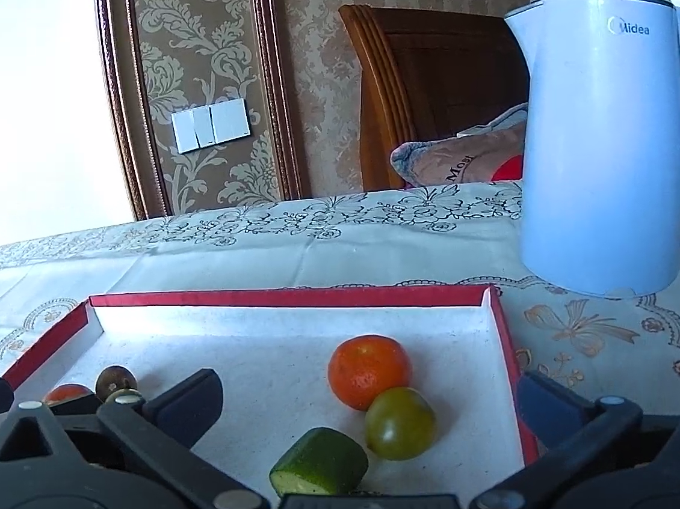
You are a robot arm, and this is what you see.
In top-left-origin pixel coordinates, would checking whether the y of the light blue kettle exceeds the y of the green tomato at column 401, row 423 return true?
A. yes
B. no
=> B. no
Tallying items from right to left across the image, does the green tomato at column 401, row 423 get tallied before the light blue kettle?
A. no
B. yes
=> A. no
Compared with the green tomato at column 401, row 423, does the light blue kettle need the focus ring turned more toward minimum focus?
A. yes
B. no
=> B. no
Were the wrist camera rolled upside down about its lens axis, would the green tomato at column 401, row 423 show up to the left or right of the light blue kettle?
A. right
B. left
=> A. right
